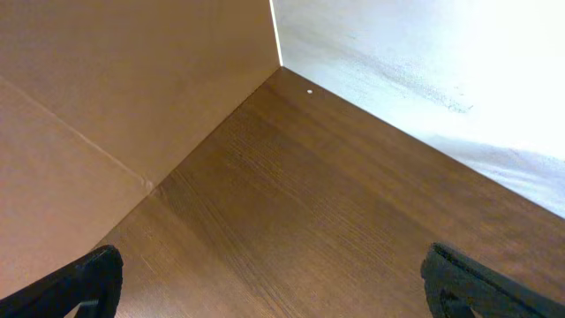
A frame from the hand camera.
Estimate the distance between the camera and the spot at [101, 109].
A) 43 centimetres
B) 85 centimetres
A) 43 centimetres
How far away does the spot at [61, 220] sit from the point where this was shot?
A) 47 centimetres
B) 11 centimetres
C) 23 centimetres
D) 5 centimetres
A) 47 centimetres
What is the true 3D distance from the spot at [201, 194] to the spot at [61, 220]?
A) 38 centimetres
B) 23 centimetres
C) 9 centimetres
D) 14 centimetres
B) 23 centimetres
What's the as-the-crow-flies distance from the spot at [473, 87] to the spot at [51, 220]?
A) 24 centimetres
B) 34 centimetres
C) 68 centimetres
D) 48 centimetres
C) 68 centimetres
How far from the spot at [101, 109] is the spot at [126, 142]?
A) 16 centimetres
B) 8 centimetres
B) 8 centimetres
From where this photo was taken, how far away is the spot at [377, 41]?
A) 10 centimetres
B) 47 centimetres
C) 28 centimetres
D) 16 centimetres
B) 47 centimetres
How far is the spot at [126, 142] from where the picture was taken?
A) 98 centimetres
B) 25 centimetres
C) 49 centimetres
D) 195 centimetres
C) 49 centimetres
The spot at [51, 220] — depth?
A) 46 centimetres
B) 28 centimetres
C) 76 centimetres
A) 46 centimetres
